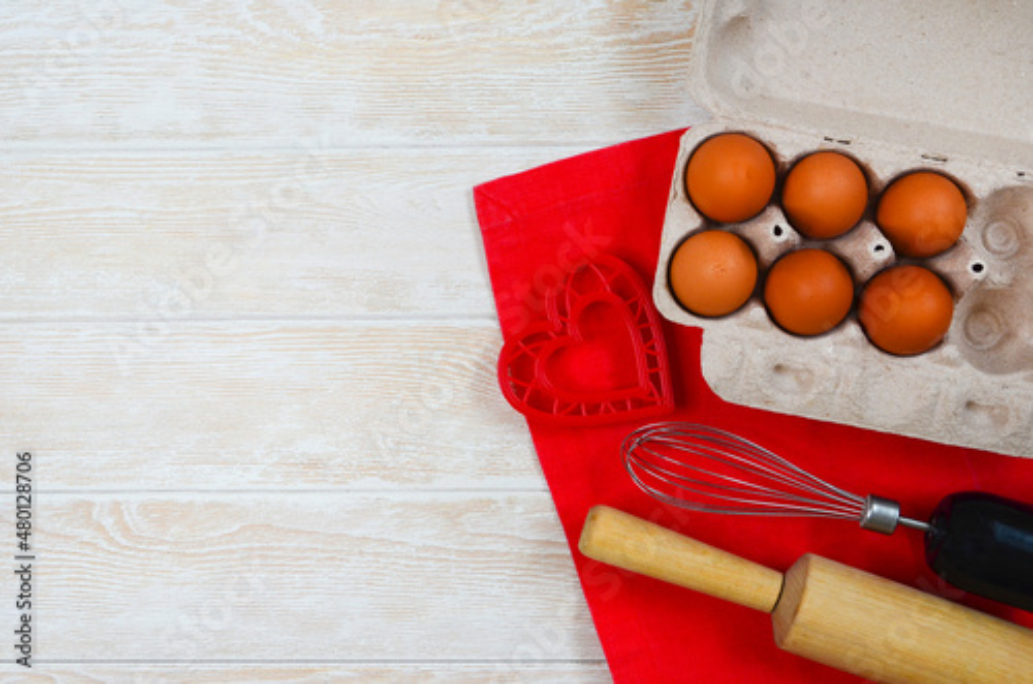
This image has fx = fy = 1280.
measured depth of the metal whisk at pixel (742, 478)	65 centimetres
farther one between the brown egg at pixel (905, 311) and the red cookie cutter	the red cookie cutter
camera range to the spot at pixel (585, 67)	66 centimetres
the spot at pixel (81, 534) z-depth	68 centimetres
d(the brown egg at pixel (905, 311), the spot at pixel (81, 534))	43 centimetres
